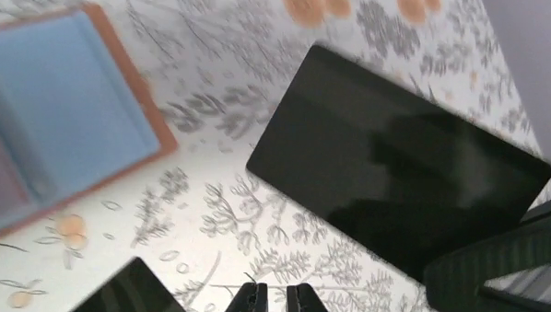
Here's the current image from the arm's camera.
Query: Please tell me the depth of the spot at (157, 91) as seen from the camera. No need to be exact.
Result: 0.26 m
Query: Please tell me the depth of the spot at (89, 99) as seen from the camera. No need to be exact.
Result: 0.24 m
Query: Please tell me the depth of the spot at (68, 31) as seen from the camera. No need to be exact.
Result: 0.24 m
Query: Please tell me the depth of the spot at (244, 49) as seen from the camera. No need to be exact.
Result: 0.30 m
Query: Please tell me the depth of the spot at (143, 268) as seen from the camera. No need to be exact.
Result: 0.23 m
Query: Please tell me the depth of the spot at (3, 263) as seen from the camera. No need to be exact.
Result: 0.20 m
